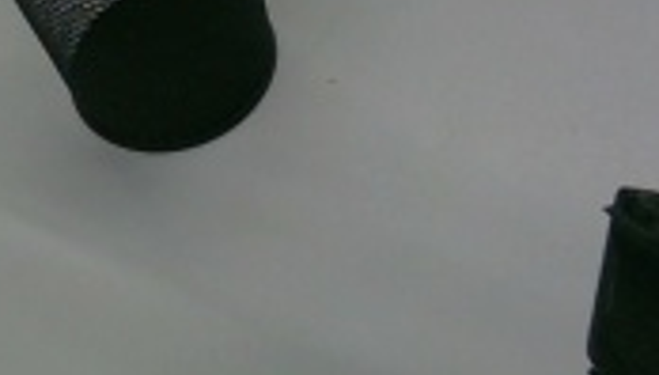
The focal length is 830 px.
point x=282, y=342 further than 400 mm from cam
No

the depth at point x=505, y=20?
320 mm

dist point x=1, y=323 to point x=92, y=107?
83 mm

